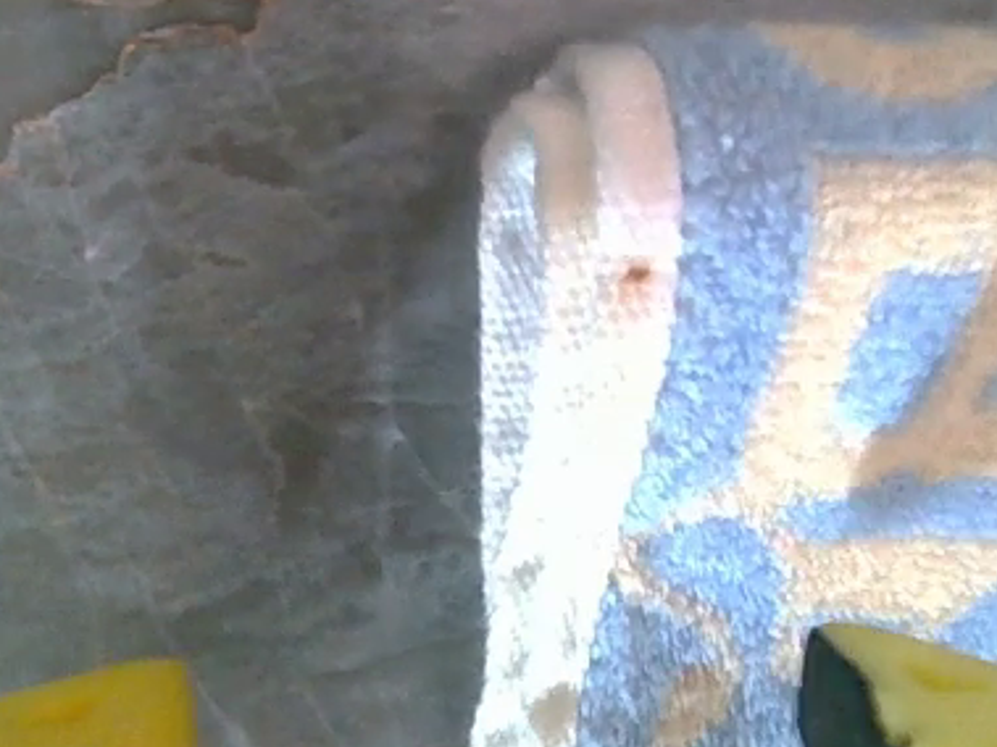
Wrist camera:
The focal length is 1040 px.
Q1. Horizontal alignment with the towel at pixel [927, 335] requires moving which way, left or right? Return JSON.
A1. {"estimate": "right"}

Q2. up/down in my cam frame to face the towel at pixel [927, 335]
Return JSON.
A2. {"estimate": "up"}

